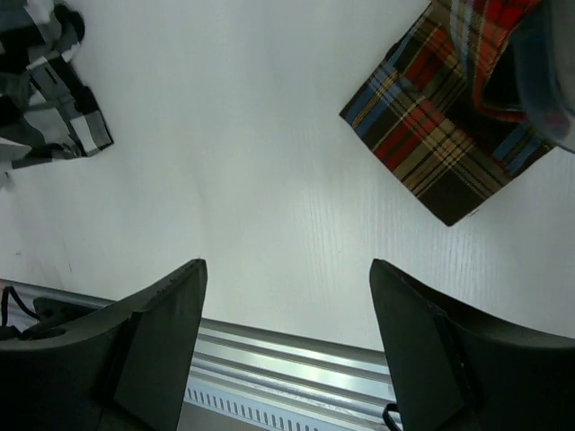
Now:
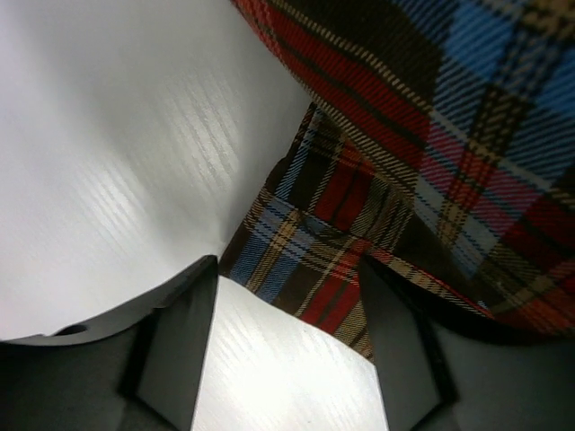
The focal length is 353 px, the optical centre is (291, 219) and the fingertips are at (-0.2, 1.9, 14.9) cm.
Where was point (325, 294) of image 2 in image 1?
[394, 135]
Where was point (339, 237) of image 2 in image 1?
[415, 92]
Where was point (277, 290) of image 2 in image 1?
[368, 127]
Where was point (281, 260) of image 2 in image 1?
[378, 104]
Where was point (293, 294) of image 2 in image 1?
[376, 131]
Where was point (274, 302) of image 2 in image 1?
[363, 136]
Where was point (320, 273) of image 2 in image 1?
[397, 118]
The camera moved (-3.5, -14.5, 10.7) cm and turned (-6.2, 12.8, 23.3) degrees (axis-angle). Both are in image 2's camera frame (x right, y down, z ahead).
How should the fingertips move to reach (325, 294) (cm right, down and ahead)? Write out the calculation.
Same point in image 1: (394, 135)
Lens distortion: small
Without the rotation = (394, 135) rotated by (6.2, -12.8, -23.3) degrees = (267, 78)
Disparity in y = 78 − 294 = -216 px
Pixels from centre = 78 − 219 = -141 px
Depth = (focal length × move down − pixels from centre × move ahead) ÷ disparity = (353 × (-14.5) − (-141) × 10.7) ÷ (-216) = (-5118.5 − (-1508.7)) ÷ (-216) = -3609.8 ÷ (-216) = 16.7 cm
Right of the camera = (x − centre x) × depth ÷ focal length = (325 − 291) × 16.7 ÷ 353 = 1.6 cm
Down from the camera = (y − centre y) × depth ÷ focal length = (294 − 219) × 16.7 ÷ 353 = 3.5 cm
From the fingertips = (right, down, depth) − fingertips = (1.6, 3.5, 16.7) − (-0.2, 1.9, 14.9) = (1.8, 1.6, 1.8) cm
Between the fingers? no
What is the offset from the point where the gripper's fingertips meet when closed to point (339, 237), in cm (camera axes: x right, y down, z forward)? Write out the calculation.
Same point in image 1: (415, 92)
Lens distortion: small
Without the rotation = (415, 92) rotated by (6.2, -12.8, -23.3) degrees = (270, 29)
Disparity in y = 29 − 237 = -208 px
Pixels from centre = 29 − 219 = -190 px
Depth = (focal length × move down − pixels from centre × move ahead) ÷ disparity = (353 × (-14.5) − (-190) × 10.7) ÷ (-208) = (-5118.5 − (-2033)) ÷ (-208) = -3085.5 ÷ (-208) = 14.8 cm
Right of the camera = (x − centre x) × depth ÷ focal length = (339 − 291) × 14.8 ÷ 353 = 2.0 cm
Down from the camera = (y − centre y) × depth ÷ focal length = (237 − 219) × 14.8 ÷ 353 = 0.8 cm
From the fingertips = (right, down, depth) − fingertips = (2.0, 0.8, 14.8) − (-0.2, 1.9, 14.9) = (2.2, -1.1, -0.1) cm
Between the fingers? maybe
